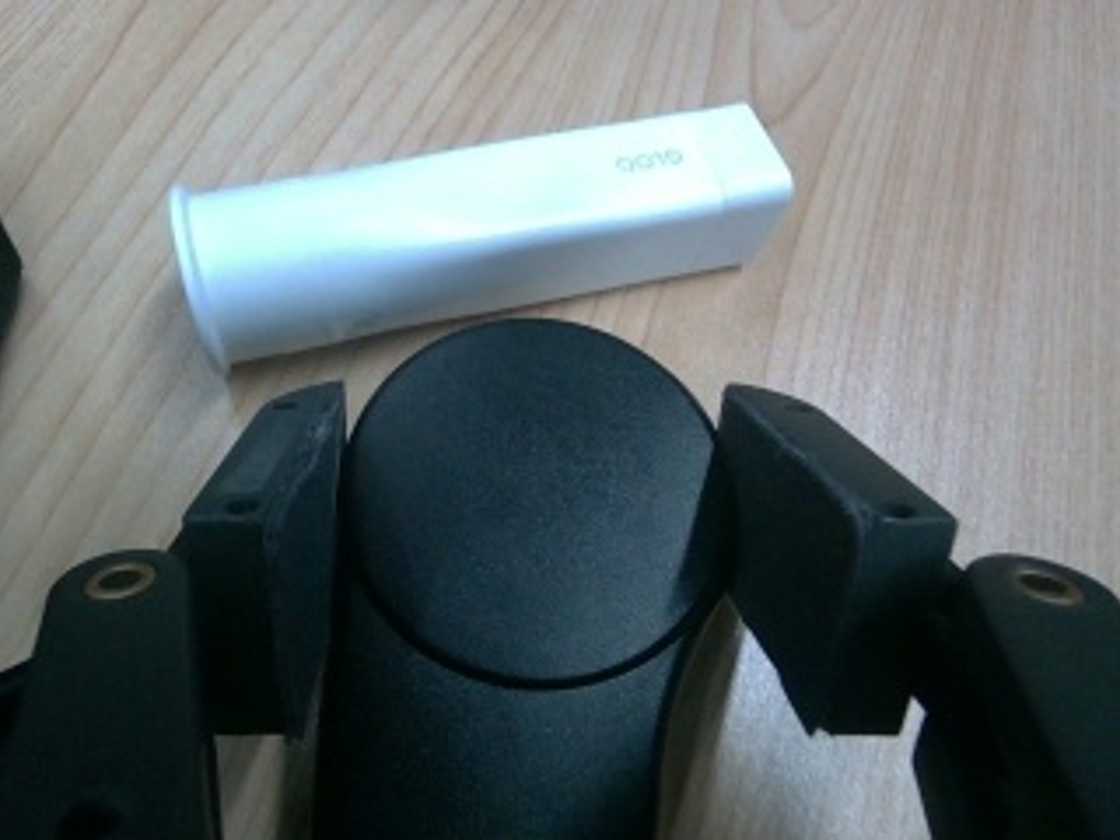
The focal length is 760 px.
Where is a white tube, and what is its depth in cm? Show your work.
Pixel: (481, 225)
Opposite edges: (183, 279), (792, 189)
Span in the image = √((792 − 183)² + (279 − 189)²) = 616 px
True span ≈ 8.8 cm
Distance = focal length × true span / span in the image = 760 × 8.8 / 616 = 10.9 cm
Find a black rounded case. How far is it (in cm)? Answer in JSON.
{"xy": [526, 526], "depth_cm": 8.5}
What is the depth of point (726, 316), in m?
0.125
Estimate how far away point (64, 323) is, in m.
0.121
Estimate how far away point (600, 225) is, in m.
0.110
